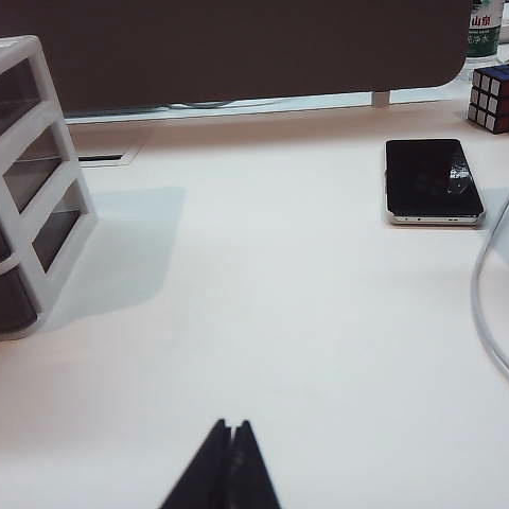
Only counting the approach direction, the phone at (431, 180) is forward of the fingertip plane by 34.4 centimeters.
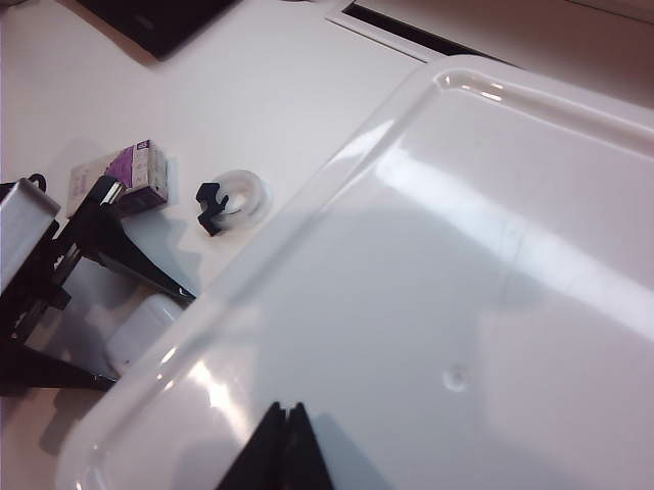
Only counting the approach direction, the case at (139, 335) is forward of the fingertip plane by 16.6 centimeters.
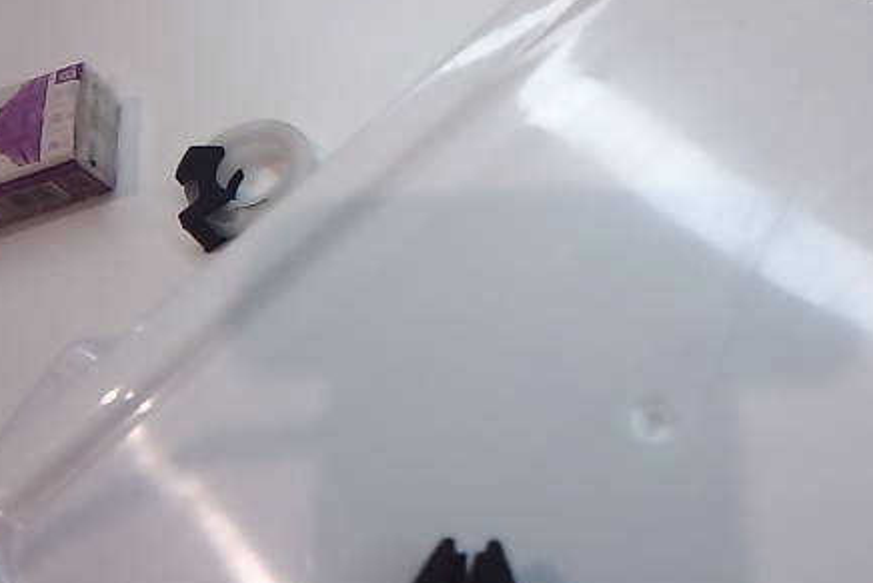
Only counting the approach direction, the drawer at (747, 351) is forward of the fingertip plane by 15.0 centimeters.
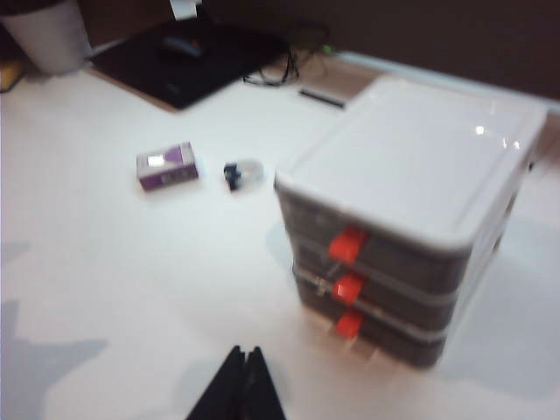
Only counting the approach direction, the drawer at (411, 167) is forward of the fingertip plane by 16.9 centimeters.
